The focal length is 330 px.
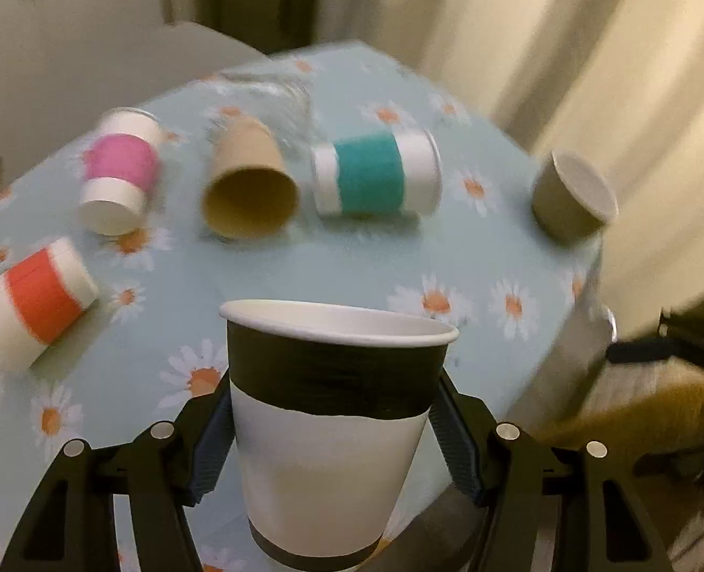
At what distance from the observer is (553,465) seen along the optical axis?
64 mm

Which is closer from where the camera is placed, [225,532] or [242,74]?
[225,532]

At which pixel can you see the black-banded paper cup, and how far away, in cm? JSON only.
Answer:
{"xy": [337, 432], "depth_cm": 7.1}

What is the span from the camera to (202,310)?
0.205 meters

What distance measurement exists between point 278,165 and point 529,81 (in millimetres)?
715

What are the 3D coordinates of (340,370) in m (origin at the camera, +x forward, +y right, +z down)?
(0.069, -0.002, 0.018)

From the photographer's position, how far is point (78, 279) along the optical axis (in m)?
0.156

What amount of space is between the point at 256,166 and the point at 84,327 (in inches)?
6.74

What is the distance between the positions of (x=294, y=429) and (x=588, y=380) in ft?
2.930

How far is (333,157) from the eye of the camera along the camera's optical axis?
0.710ft

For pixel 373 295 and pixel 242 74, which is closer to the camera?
pixel 373 295

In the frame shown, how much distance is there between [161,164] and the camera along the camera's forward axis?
256mm

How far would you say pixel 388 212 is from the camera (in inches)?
9.65

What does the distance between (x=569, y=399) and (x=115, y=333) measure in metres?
0.914

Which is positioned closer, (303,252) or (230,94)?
(303,252)

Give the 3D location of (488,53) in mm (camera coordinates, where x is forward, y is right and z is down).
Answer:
(631, 357, -593)

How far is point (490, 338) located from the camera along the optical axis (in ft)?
0.771

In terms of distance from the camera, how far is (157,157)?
0.221 m
